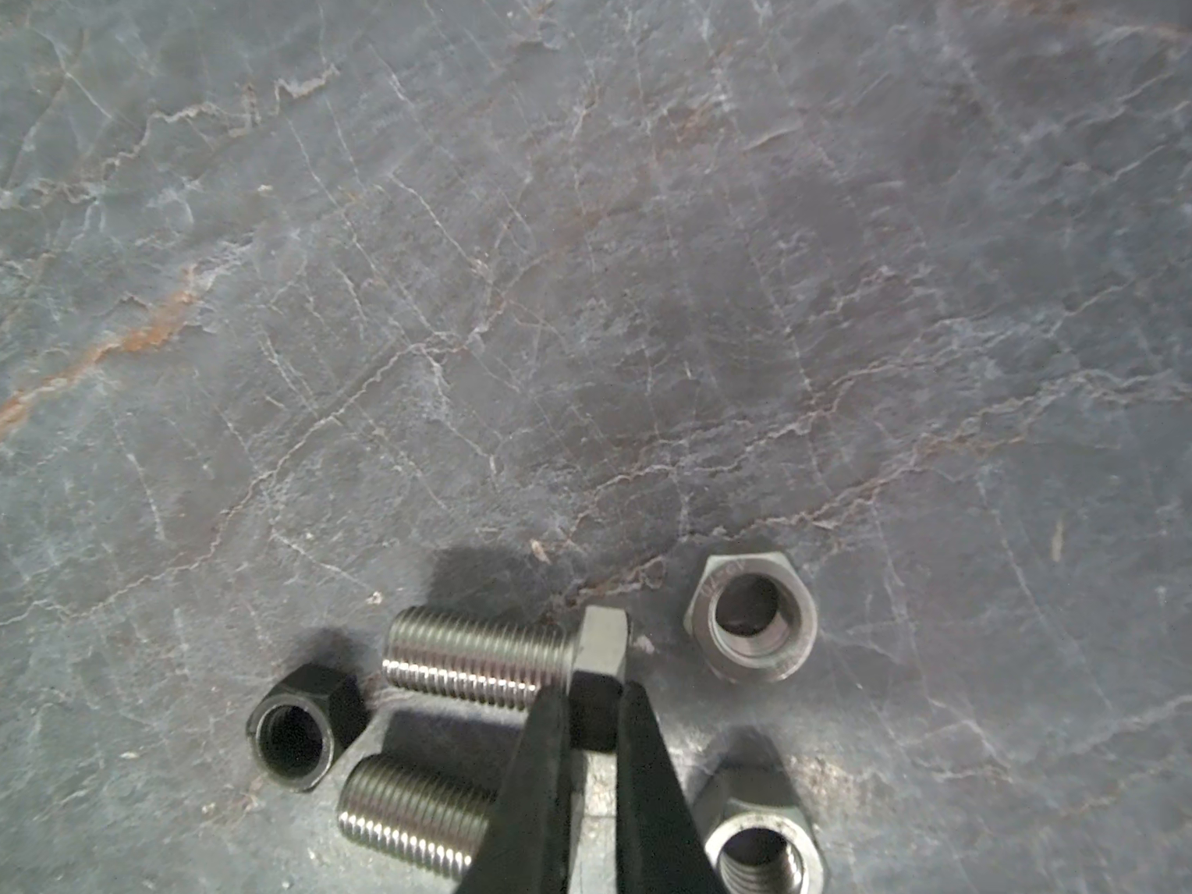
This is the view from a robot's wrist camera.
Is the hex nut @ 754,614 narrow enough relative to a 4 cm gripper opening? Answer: Yes
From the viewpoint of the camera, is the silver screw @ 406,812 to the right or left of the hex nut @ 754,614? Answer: Left
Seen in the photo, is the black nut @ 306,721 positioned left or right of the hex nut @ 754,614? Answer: Left
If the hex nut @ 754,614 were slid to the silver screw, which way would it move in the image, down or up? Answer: Down
